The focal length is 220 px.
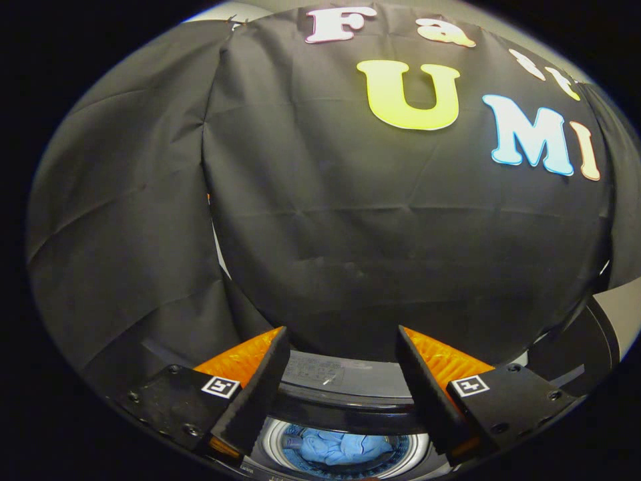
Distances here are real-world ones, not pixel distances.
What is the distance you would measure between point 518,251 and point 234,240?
0.81 meters

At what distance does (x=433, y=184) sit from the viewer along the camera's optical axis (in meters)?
0.45

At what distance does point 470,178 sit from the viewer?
42.5 centimetres

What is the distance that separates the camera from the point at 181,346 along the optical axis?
412mm

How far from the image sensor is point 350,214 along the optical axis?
505 millimetres

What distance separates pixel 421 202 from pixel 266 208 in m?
0.38

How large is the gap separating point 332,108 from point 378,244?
0.41 metres

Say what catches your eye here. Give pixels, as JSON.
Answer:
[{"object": "clothes", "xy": [336, 446]}, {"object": "top-loading washing machine", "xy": [340, 391]}]

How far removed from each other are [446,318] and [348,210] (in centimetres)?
47.6

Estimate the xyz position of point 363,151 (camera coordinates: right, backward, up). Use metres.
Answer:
(0.094, -0.454, 0.237)

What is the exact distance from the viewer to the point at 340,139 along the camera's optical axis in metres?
0.45

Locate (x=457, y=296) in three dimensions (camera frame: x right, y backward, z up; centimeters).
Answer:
(39.2, -51.4, -18.8)

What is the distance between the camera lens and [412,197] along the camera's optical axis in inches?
18.59

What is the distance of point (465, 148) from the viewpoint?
40.4cm

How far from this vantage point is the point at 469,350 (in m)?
0.52
